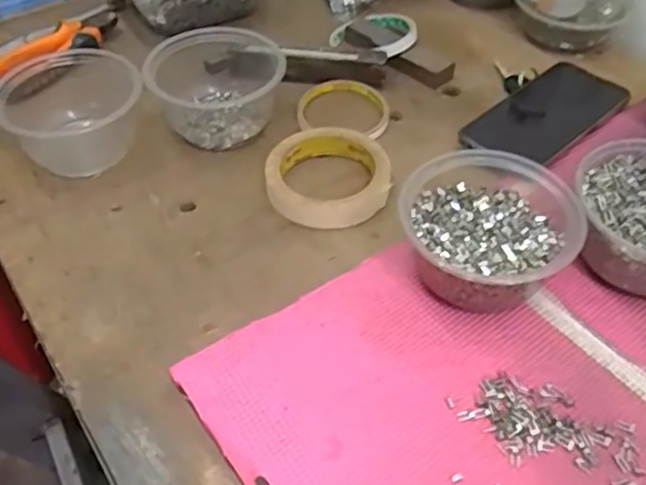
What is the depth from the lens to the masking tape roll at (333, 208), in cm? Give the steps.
Edges: (264, 176), (391, 176)
Actual size parallel to the image plane ≈ 10.1 cm
Size in pixels = 391 - 264 = 127 px
Focal length ≈ 680 px
Depth = focal length * actual size / size in pixels = 680 * 10.1 / 127 = 54.1 cm
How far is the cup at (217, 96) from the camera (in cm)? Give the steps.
Edges: (141, 70), (286, 70)
Actual size parallel to the image plane ≈ 12.6 cm
Size in pixels = 286 - 141 = 145 px
Depth = focal length * actual size / size in pixels = 680 * 12.6 / 145 = 59.1 cm
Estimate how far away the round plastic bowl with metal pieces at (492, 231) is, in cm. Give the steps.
Edges: (400, 221), (587, 222)
Actual size parallel to the image plane ≈ 12.7 cm
Size in pixels = sqrt((587 - 400)^2 + (222 - 221)^2) = 187 px
Depth = focal length * actual size / size in pixels = 680 * 12.7 / 187 = 46.2 cm
